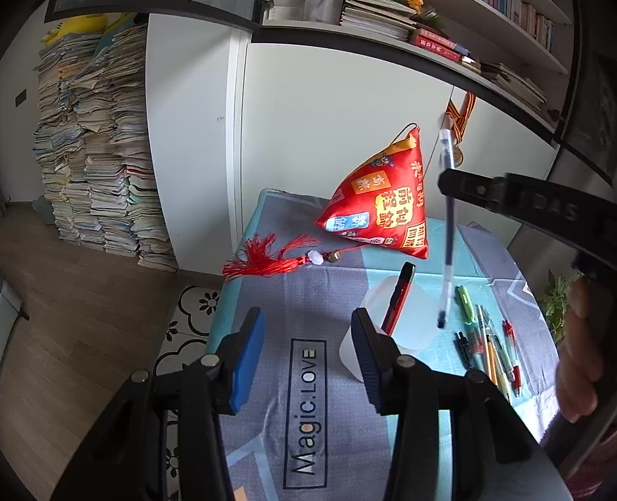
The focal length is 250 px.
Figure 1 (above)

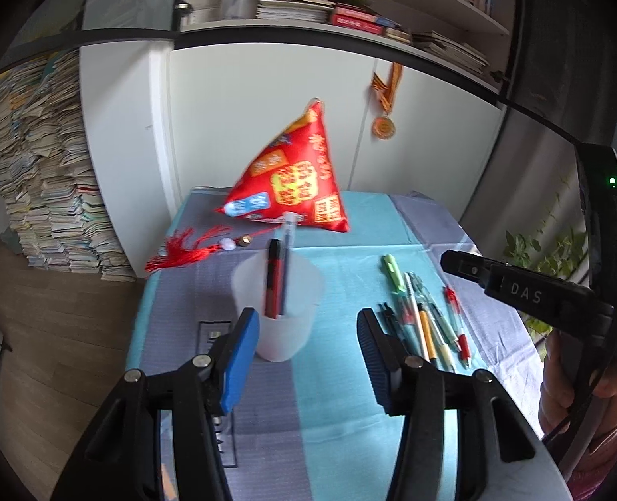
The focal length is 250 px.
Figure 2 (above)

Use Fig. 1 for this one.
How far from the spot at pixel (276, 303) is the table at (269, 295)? 0.6 inches
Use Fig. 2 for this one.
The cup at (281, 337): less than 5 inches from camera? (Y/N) N
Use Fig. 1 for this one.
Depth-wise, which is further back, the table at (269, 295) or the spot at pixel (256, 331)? the table at (269, 295)
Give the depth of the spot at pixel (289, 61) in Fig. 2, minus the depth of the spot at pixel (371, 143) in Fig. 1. -5.0 inches
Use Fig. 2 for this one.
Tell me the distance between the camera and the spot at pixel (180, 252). 12.7 inches
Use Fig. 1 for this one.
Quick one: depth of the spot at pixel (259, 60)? 17.5 inches
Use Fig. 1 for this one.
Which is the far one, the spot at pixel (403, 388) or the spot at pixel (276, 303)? the spot at pixel (276, 303)
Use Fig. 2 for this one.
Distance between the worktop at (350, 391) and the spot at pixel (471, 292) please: 10.6 inches
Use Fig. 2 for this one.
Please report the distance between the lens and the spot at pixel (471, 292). 13.4 inches
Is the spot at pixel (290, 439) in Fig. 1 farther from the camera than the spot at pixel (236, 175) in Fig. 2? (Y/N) N
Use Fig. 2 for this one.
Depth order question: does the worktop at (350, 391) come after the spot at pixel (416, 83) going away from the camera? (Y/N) N
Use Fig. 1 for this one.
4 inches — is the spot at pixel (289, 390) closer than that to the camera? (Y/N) N
